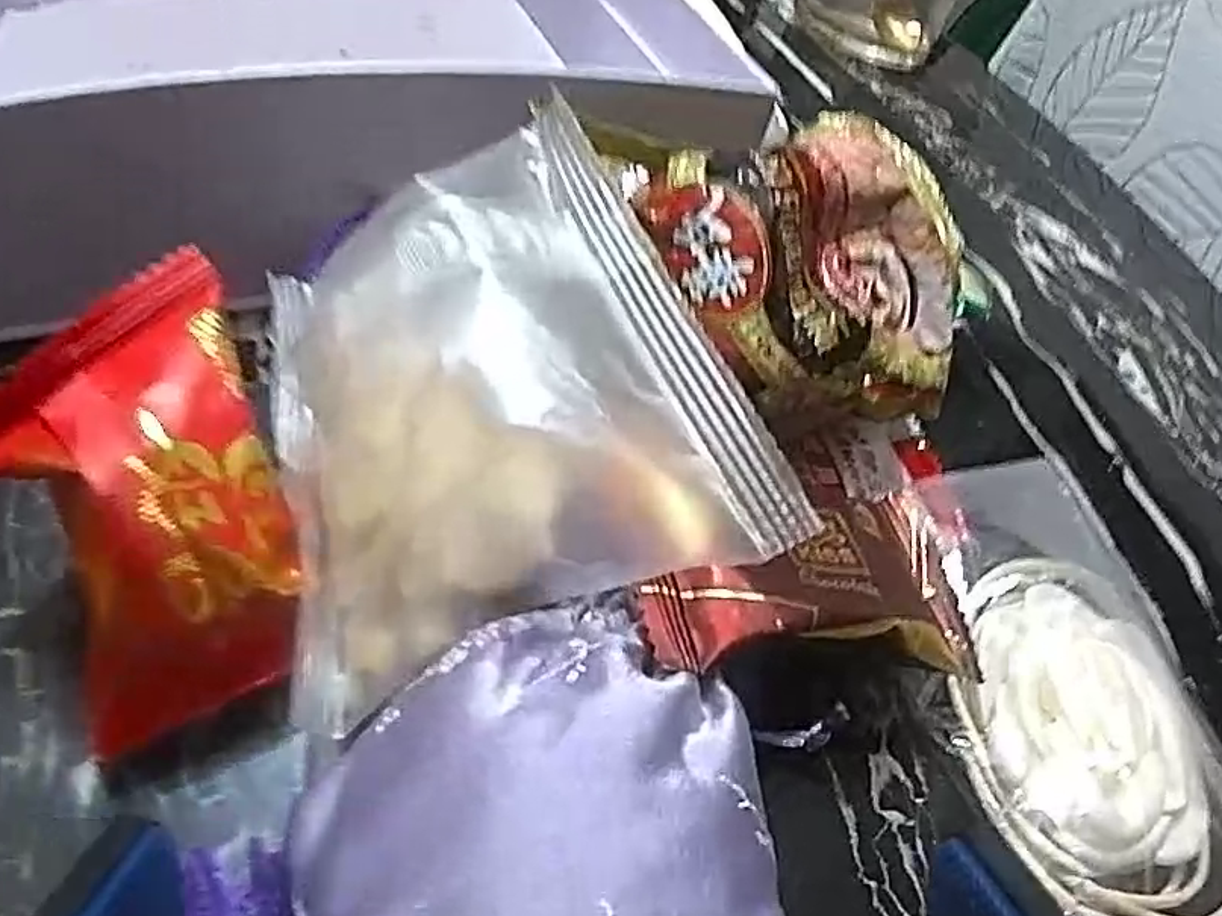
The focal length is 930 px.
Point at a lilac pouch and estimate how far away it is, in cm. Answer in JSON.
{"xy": [550, 871], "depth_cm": 10.1}
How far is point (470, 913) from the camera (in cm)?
10.0
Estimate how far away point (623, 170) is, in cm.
16.8
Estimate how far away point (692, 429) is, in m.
0.120
